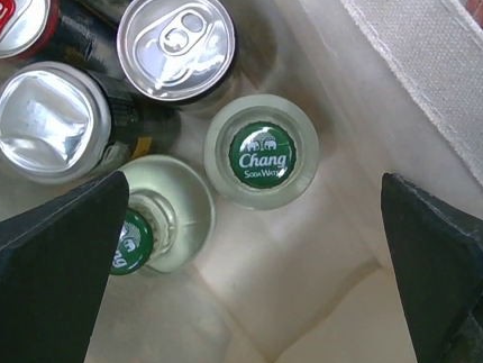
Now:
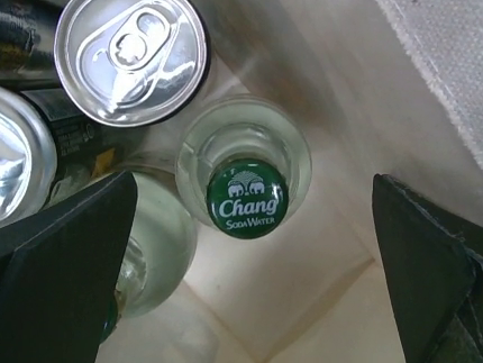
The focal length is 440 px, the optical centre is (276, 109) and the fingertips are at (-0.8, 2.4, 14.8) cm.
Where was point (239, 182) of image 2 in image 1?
[256, 140]
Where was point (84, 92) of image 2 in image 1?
[137, 73]
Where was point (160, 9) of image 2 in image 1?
[200, 11]
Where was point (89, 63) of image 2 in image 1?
[142, 50]
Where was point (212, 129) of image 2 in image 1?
[236, 113]
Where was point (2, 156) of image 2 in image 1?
[71, 119]
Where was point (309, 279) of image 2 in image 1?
[315, 284]
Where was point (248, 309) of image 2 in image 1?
[260, 308]
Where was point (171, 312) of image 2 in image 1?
[189, 299]
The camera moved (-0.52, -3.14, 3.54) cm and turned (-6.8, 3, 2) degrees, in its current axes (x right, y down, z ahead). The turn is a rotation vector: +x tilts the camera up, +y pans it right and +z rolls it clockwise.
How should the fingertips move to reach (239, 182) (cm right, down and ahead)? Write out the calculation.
Match in image 1: (256, 140)
Lens distortion: small
With the camera's turn undone = (256, 140) rotated by (6.8, -3, -2) degrees = (233, 89)
Parallax in y = 89 - 182 = -93 px
Pixels from centre = 89 - 109 = -20 px
Depth = (focal length * move down - pixels from centre * move ahead) / parallax = (440 * (-3.14) - (-20) * 3.54) / (-93) = (-1381.6 - (-70.8)) / (-93) = -1310.8 / (-93) = 14.1 cm
Right of the camera = (x - centre x) * depth / focal length = (239 - 276) * 14.1 / 440 = -1.2 cm
Down from the camera = (y - centre y) * depth / focal length = (182 - 109) * 14.1 / 440 = 2.3 cm
Offset = (right, down, depth) - fingertips = (-1.2, 2.3, 14.1) - (-0.8, 2.4, 14.8) = (-0.4, -0.1, -0.7) cm
Between the fingers? yes
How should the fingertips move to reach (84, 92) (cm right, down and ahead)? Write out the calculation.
Match in image 1: (137, 73)
Lens distortion: small
With the camera's turn undone = (137, 73) rotated by (6.8, -3, -2) degrees = (106, 24)
Parallax in y = 24 - 92 = -68 px
Pixels from centre = 24 - 109 = -85 px
Depth = (focal length * move down - pixels from centre * move ahead) / parallax = (440 * (-3.14) - (-85) * 3.54) / (-68) = (-1381.6 - (-300.9)) / (-68) = -1080.7 / (-68) = 15.9 cm
Right of the camera = (x - centre x) * depth / focal length = (84 - 276) * 15.9 / 440 = -6.9 cm
Down from the camera = (y - centre y) * depth / focal length = (92 - 109) * 15.9 / 440 = -0.6 cm
Offset = (right, down, depth) - fingertips = (-6.9, -0.6, 15.9) - (-0.8, 2.4, 14.8) = (-6.1, -3.0, 1.1) cm
Between the fingers? no
